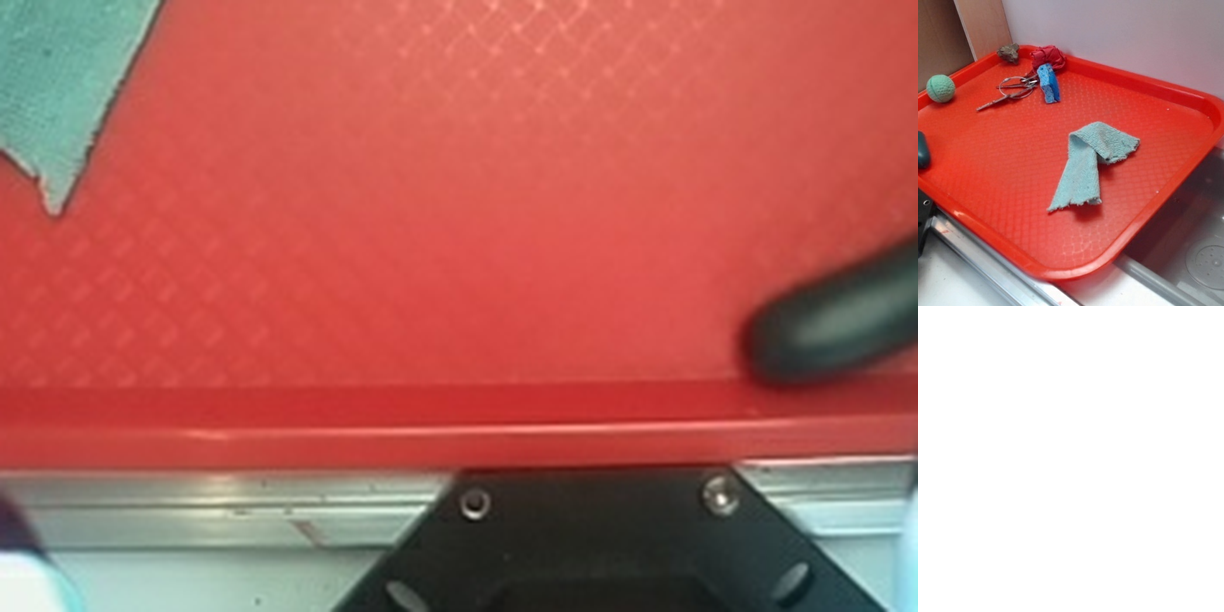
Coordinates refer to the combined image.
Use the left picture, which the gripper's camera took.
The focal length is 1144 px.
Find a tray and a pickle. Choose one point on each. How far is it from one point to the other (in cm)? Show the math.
Tray: pixel (492, 361), depth ≈ 30.1 cm
Pickle: pixel (884, 302), depth ≈ 28.1 cm
Offset across the image ≈ 9.9 cm
Depth offset = 30.1 - 28.1 = 2.0 cm
Total distance = √(offset across the image² + depth offset²) = √(9.9² + 2.0²) = 10.1 cm
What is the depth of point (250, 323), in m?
0.30
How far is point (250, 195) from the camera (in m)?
0.30
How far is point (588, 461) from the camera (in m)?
0.28
